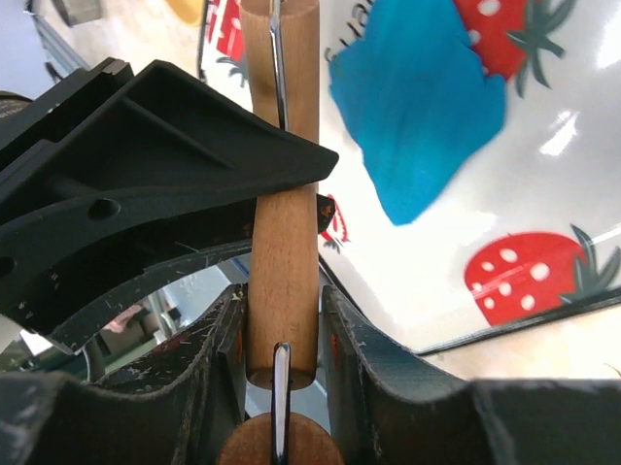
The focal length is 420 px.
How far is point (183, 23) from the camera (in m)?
0.343
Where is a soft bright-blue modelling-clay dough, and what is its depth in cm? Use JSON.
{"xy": [421, 103], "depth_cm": 19.6}
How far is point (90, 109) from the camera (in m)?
0.155
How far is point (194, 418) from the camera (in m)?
0.065
